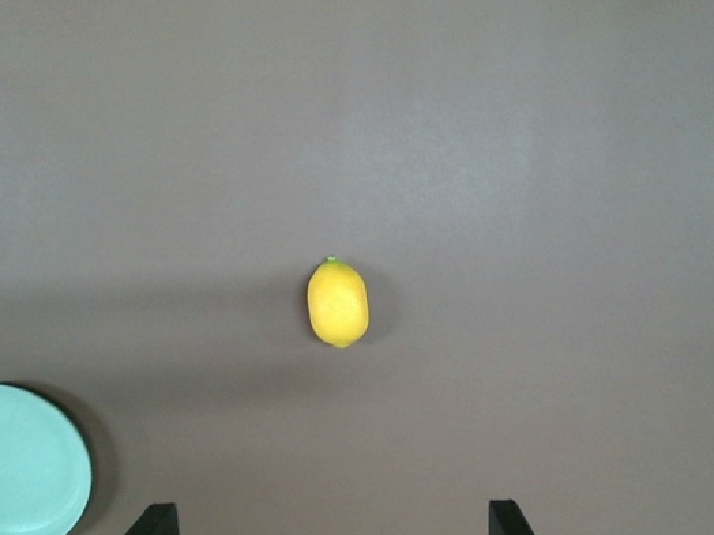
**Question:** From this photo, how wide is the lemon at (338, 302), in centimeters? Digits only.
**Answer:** 6.1

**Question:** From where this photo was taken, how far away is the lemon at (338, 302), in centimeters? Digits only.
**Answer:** 51.1

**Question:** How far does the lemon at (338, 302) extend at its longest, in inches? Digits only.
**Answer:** 3.7

